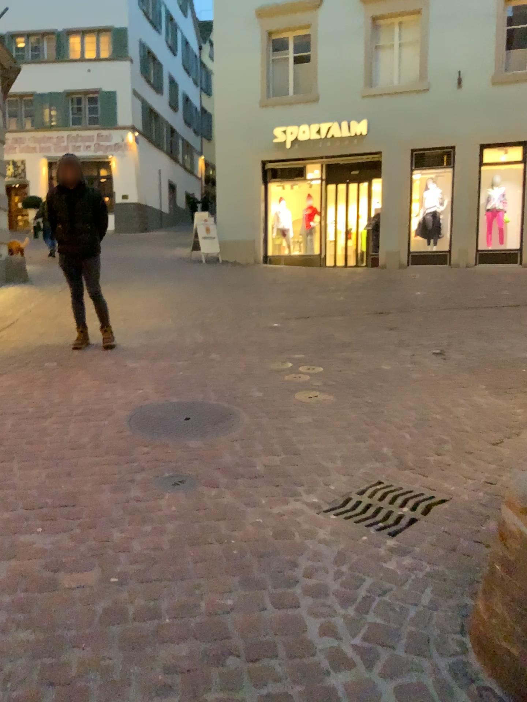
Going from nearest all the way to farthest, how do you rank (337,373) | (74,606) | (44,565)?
1. (74,606)
2. (44,565)
3. (337,373)

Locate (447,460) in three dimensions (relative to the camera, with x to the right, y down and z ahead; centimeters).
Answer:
(94, 60, 297)

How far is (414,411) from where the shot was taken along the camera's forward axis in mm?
3697

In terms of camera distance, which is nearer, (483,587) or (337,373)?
(483,587)

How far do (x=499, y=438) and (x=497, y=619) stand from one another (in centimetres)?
187

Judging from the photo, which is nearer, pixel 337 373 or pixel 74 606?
pixel 74 606

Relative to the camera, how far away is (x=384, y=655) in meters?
1.61

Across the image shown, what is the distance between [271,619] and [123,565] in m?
0.58

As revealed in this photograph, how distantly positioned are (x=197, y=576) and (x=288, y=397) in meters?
2.09

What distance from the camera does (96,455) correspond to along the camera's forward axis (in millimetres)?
2984

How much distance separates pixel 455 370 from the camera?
15.4 feet

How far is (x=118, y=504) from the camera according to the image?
2475 millimetres

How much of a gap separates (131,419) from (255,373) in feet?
4.18

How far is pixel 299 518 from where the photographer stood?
241 centimetres

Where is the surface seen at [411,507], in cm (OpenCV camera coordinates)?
(64, 70, 250)

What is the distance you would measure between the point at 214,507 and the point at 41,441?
1.19 metres

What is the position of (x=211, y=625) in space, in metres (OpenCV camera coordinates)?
(-0.15, 0.83, 1.71)

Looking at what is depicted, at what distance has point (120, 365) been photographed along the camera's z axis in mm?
4723

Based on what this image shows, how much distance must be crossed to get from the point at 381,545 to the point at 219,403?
185 centimetres

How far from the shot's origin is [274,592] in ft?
6.15

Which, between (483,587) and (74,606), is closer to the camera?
(483,587)

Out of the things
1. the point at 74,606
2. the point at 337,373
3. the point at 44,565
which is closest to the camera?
the point at 74,606

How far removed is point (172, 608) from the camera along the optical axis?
1.78 metres
